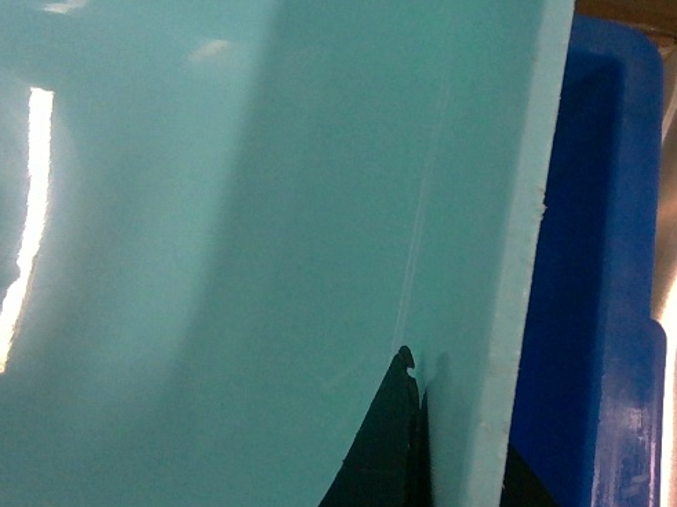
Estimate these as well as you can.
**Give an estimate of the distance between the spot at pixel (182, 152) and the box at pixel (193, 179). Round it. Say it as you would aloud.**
one centimetre

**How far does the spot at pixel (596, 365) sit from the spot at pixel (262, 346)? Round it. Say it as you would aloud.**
nine centimetres

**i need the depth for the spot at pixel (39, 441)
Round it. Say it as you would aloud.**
sixteen centimetres

